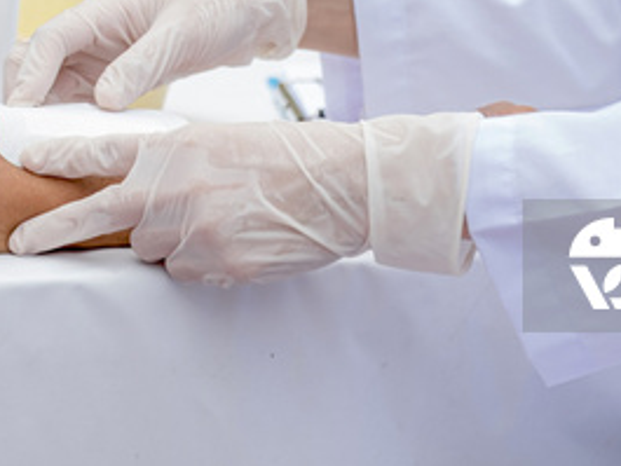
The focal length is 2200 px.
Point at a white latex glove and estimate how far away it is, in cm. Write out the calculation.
Position in the image: (268, 193)
Endpoints: (10, 240), (465, 188)
Size in pixels = √((465 − 10)² + (240 − 188)²) = 458 px
Physical size ≈ 22.6 cm
Depth = focal length × physical size / size in pixels = 2200 × 22.6 / 458 = 108.6 cm
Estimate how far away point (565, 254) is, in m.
1.090
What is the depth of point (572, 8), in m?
1.313
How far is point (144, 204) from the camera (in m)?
1.086
